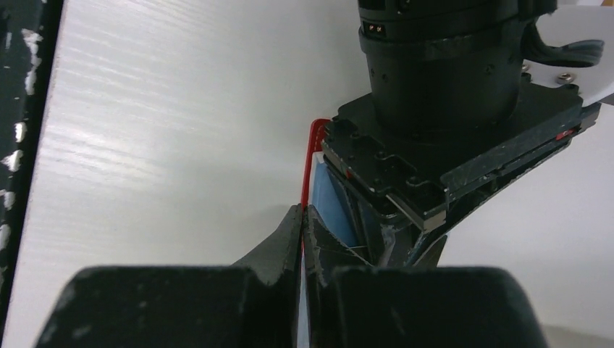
Report the depth value at the red cover at (311, 149). Use a full sentence.
The depth of the red cover at (311, 149) is 17 centimeters.
How far apart are the spot at (114, 262) and the red cover at (311, 149) in real space, point to point? Use a full sentence.
The vector from the spot at (114, 262) to the red cover at (311, 149) has a length of 11 centimeters.
In three-dimensional space, how far apart are the spot at (469, 204) and the spot at (308, 132)? Use a full sentence.
The distance from the spot at (469, 204) to the spot at (308, 132) is 9 centimeters.
What's the camera-distance offset of the spot at (308, 132) beyond the spot at (60, 125)? Use a full sentence.
Along the optical axis, the spot at (308, 132) is offset behind the spot at (60, 125) by 4 centimeters.
